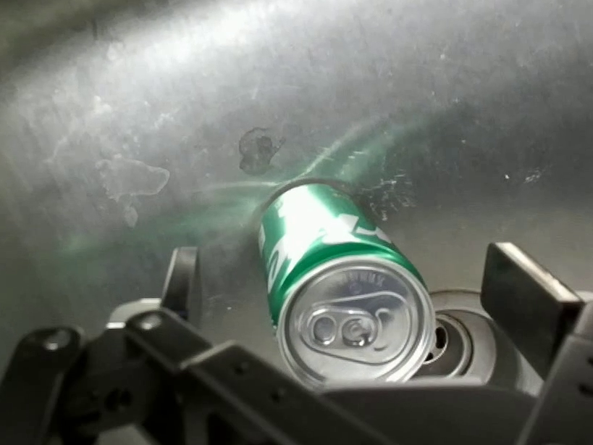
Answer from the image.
Input: From where this photo was taken, how far away is point [363, 12]?
Output: 25.2 cm
Input: Give me the range from the camera to the drain at [454, 346].
Output: 35.5 cm
Input: What is the depth value of point [247, 80]?
Output: 25.5 cm
Input: For this photo, is point [146, 316] or the green can at [342, 277] closer to the camera?
Output: Point [146, 316]
